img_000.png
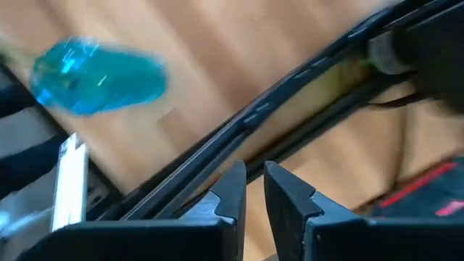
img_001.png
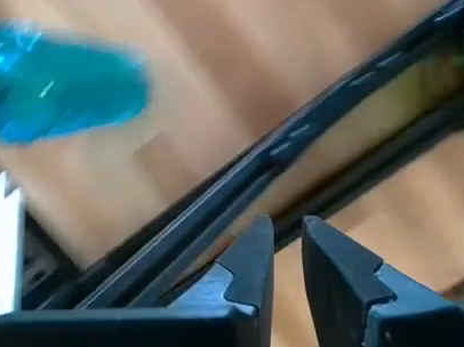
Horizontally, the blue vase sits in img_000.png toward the left.
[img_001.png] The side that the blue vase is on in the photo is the left.
